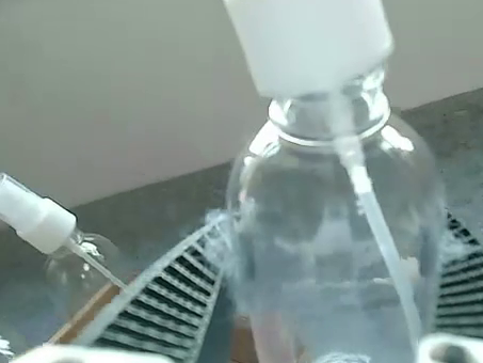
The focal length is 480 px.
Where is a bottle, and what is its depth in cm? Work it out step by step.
Position in the image: (85, 263)
Edges: (7, 175), (100, 290)
Span in the image = sqrt((100 - 7)^2 + (290 - 175)^2) = 148 px
Physical span ≈ 7.6 cm
Depth = focal length * physical span / span in the image = 480 * 7.6 / 148 = 24.6 cm
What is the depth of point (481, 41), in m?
0.443
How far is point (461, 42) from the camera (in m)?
0.443
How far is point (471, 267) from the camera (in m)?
0.096
